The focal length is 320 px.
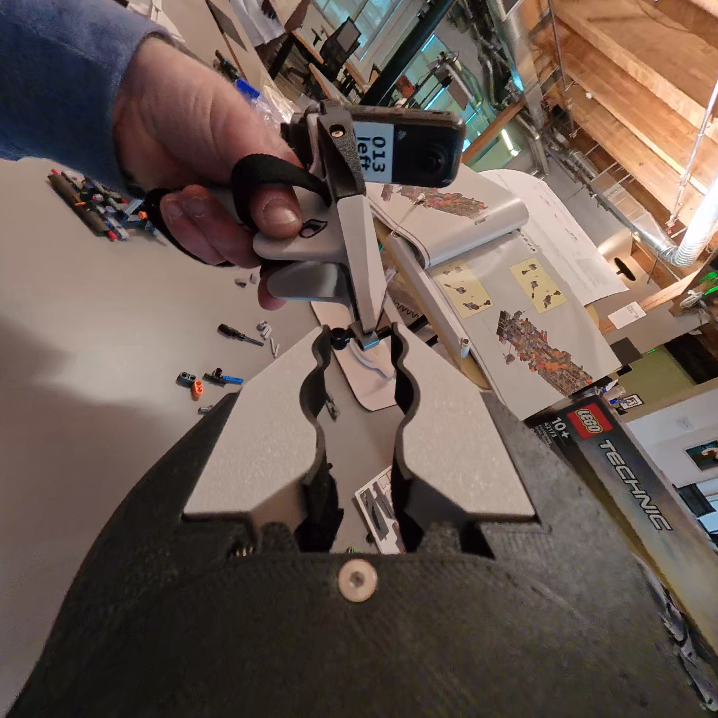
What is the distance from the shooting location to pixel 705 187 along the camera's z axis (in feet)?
12.681

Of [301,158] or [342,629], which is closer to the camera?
[342,629]

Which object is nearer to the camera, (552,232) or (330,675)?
(330,675)

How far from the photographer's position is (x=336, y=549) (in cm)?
33.4

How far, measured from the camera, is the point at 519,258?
0.487m

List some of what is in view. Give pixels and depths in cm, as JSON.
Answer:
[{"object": "lego box", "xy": [625, 473], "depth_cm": 42.3}, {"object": "open instruction booklet", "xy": [517, 306], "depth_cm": 46.0}]

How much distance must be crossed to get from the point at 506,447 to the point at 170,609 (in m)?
0.070

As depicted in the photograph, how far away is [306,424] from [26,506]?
23.9 centimetres

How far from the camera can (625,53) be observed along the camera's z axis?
3.716 meters

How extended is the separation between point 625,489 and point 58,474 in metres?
0.597

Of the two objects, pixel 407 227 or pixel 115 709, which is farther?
pixel 407 227

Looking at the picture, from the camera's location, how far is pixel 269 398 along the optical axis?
0.091 m

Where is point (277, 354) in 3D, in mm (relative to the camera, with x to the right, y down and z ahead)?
(-108, -6, 425)

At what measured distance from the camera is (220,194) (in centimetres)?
18.3

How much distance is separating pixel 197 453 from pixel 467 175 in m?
0.602

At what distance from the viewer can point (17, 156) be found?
190 millimetres

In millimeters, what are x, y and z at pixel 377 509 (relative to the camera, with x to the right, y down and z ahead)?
(24, 187, 401)

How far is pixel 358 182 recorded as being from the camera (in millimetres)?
152
